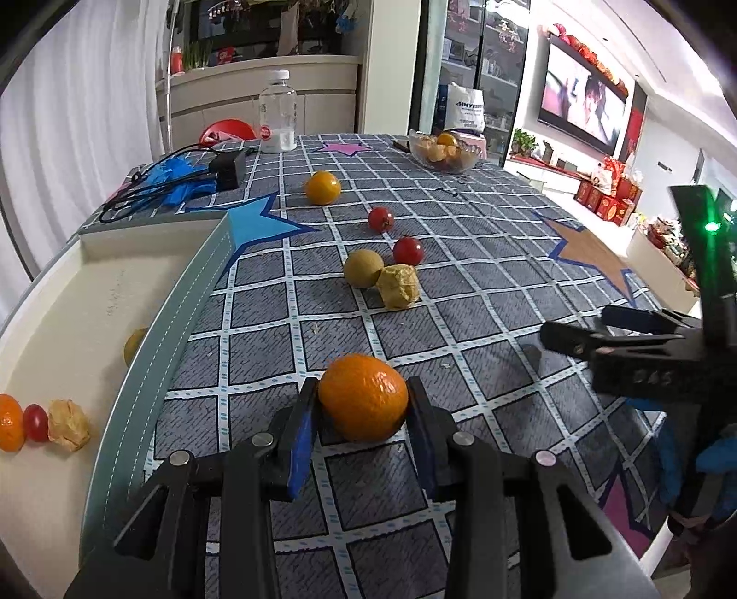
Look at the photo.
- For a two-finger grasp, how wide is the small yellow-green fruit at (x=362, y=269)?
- approx. 2.3 cm
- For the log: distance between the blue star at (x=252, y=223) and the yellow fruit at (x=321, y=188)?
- approx. 7.6 cm
